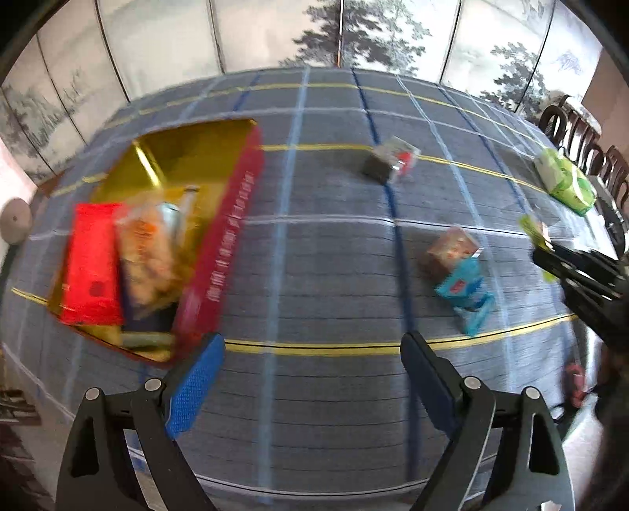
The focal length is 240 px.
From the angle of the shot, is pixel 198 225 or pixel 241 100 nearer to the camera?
pixel 198 225

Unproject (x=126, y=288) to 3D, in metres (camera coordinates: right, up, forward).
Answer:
(-0.135, -0.015, 0.137)

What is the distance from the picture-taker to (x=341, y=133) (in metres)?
0.274

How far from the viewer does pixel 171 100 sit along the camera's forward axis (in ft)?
1.196

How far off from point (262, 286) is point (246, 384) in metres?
0.074

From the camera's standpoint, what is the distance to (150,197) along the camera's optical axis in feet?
0.527

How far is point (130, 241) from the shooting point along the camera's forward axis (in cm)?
13.7

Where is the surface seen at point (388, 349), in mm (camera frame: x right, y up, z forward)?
(53, -58, 158)

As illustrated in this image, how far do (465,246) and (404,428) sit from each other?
0.150 metres

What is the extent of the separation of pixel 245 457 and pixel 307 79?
0.561 meters

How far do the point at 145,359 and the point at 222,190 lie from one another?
17.8 cm

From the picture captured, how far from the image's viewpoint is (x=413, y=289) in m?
0.179

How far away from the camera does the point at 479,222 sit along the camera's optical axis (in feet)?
0.703

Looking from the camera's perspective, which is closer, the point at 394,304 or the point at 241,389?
the point at 241,389

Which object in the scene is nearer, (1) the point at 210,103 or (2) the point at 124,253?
(2) the point at 124,253

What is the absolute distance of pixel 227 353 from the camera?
0.519ft

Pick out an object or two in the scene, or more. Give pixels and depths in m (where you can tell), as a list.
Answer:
- red box (232, 232): 0.181 m
- green tissue pack (566, 181)
- painted folding screen (354, 35)
- red packet (92, 263)
- red label (405, 157): 0.216 m
- grey-blue checked cloth (314, 244): 0.198 m

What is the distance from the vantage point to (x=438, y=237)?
20.3 cm
